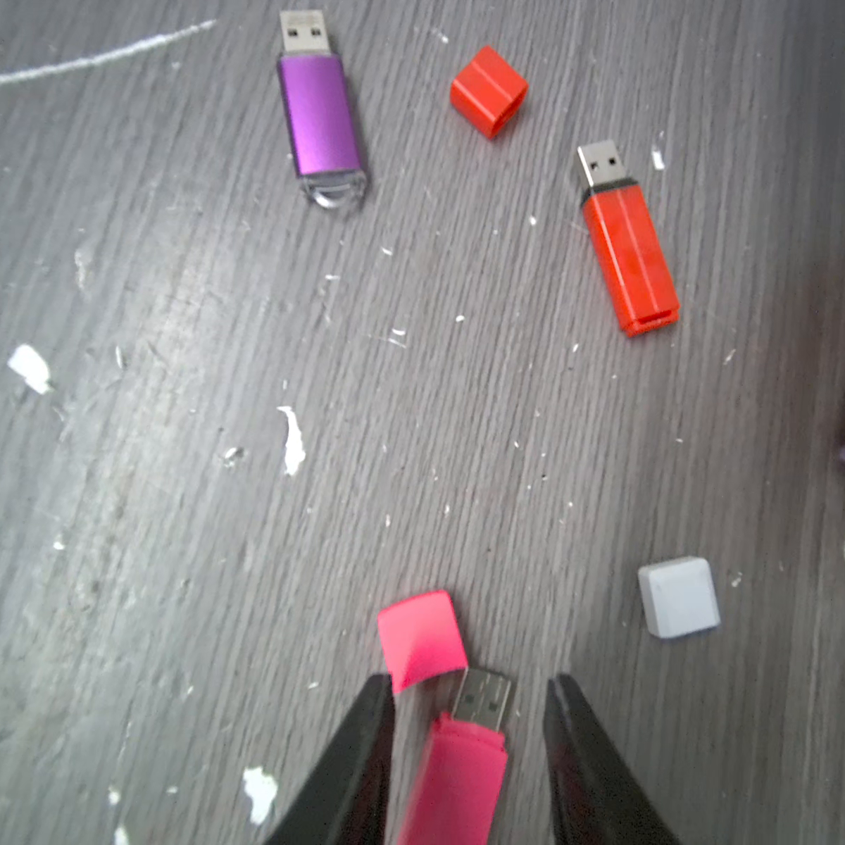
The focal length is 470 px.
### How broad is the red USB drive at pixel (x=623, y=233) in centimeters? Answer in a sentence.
The red USB drive at pixel (x=623, y=233) is roughly 1.8 centimeters across.

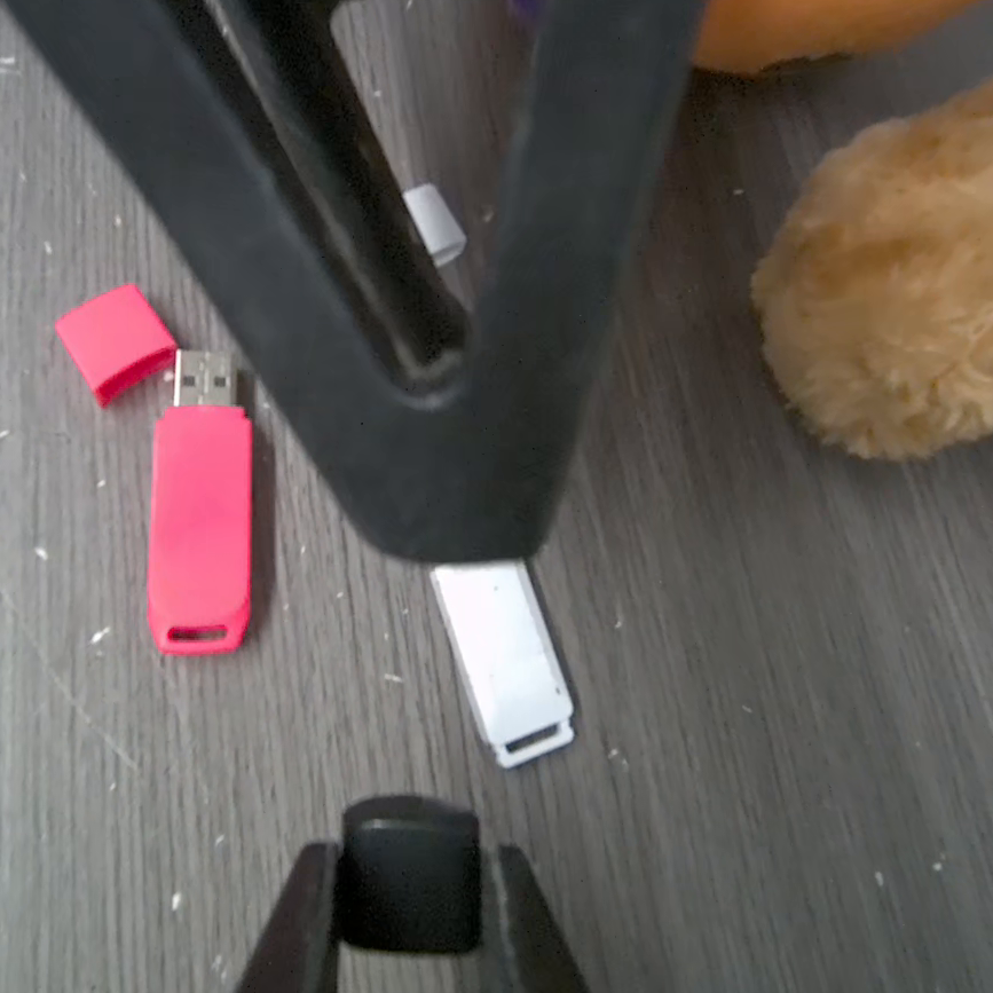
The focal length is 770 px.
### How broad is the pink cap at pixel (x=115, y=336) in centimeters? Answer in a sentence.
The pink cap at pixel (x=115, y=336) is roughly 1.8 centimeters across.

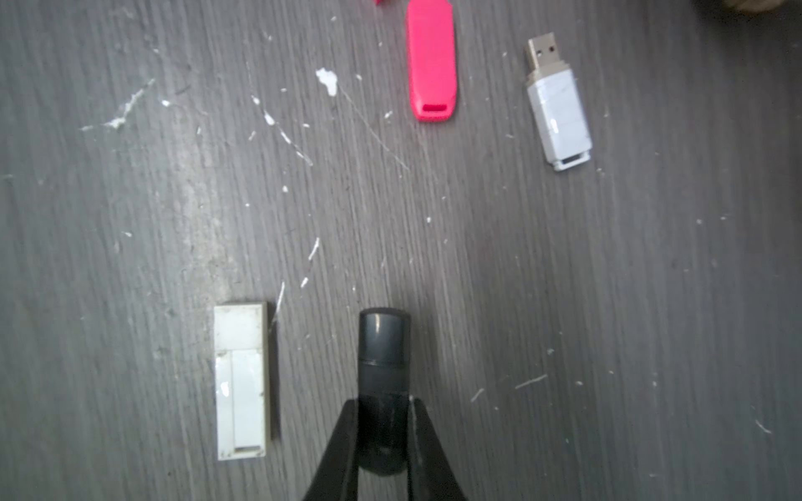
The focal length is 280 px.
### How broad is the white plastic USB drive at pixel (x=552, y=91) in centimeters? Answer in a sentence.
The white plastic USB drive at pixel (x=552, y=91) is roughly 2.0 centimeters across.

